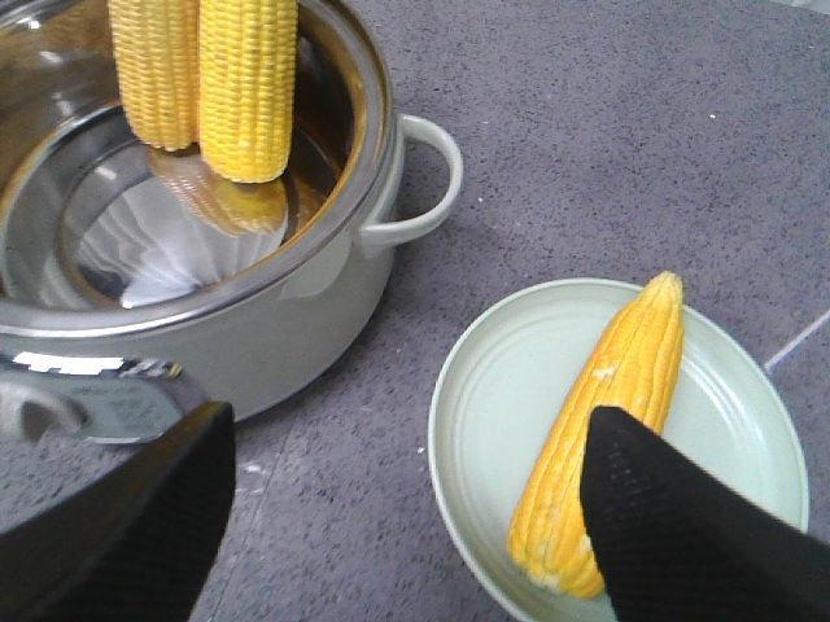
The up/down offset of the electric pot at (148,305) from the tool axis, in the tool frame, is 2.5 cm down.
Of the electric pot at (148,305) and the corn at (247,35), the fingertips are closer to the electric pot.
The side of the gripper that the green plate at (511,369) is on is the right.
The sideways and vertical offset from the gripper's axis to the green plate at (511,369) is 5.8 cm right and 10.8 cm down.
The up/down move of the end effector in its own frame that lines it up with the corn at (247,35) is 7.4 cm up.
